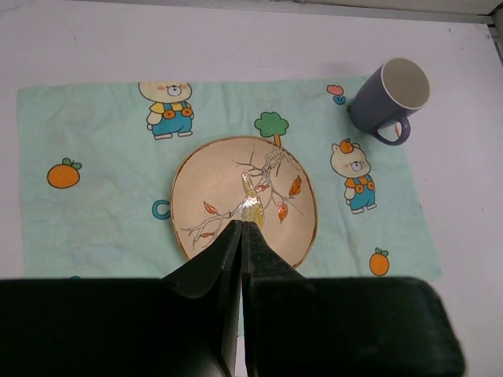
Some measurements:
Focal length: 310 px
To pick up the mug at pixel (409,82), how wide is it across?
approximately 8.1 centimeters

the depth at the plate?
approximately 42.6 centimeters

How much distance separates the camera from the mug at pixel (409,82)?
approximately 44.2 centimeters

